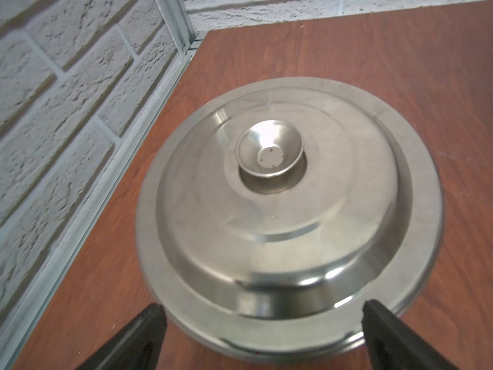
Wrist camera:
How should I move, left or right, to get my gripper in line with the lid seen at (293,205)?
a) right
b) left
a)
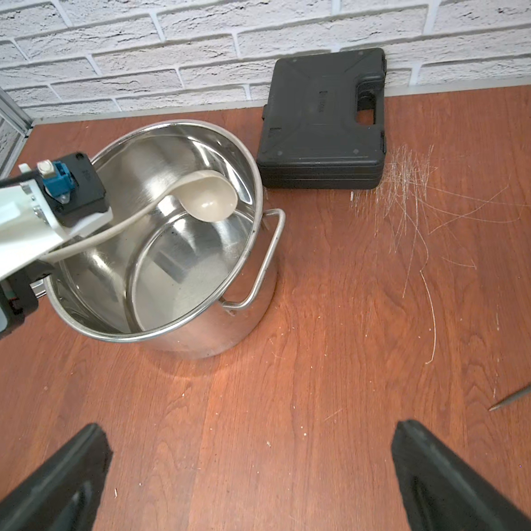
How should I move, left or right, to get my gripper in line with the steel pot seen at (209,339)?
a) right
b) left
b)
